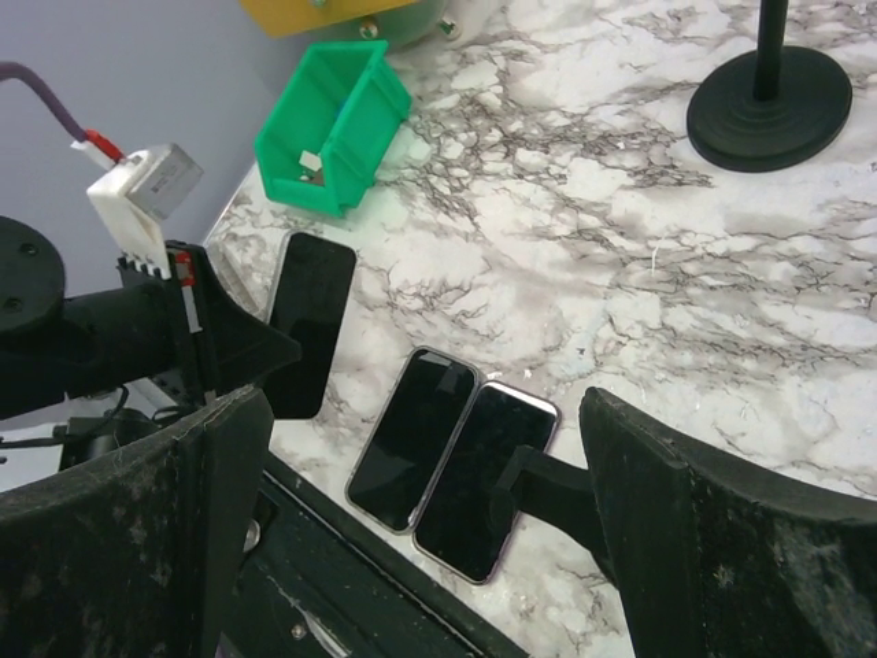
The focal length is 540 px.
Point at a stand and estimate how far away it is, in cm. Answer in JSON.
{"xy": [772, 106], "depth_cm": 40.7}
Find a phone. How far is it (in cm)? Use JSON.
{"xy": [507, 418], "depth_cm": 42.3}
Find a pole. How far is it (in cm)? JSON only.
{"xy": [772, 23], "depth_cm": 35.4}
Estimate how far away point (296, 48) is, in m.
0.76
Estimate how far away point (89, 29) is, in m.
0.57
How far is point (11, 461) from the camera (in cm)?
39.8
